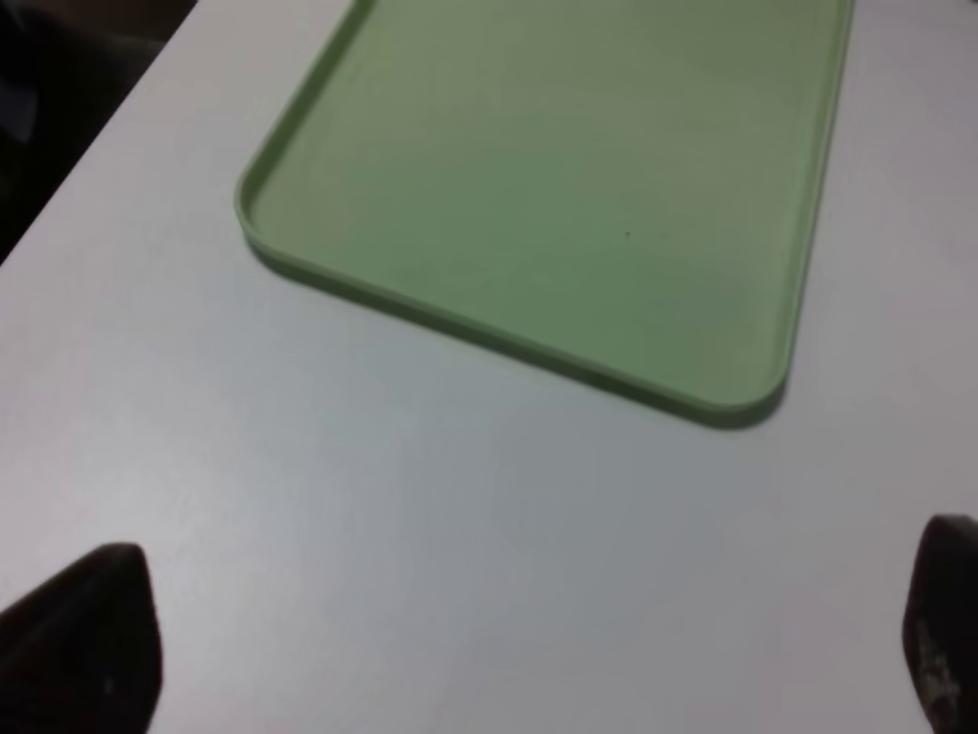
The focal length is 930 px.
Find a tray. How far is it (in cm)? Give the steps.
Pixel: (582, 167)
Opposite edges: (279, 122), (815, 219)
Span in pixels = √((815 - 279)² + (219 - 122)²) = 545 px
True span ≈ 26.4 cm
Distance from the camera = focal length · true span / span in pixels = 930 · 26.4 / 545 = 45.0 cm
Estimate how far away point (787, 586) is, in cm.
36.9
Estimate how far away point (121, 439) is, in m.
0.367
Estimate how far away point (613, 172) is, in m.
0.465
